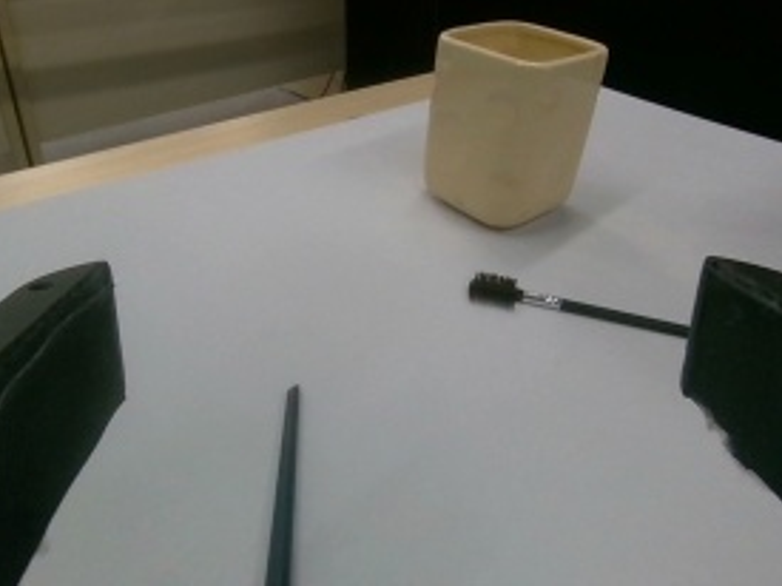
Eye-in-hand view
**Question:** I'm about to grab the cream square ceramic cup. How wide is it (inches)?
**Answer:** 3.9

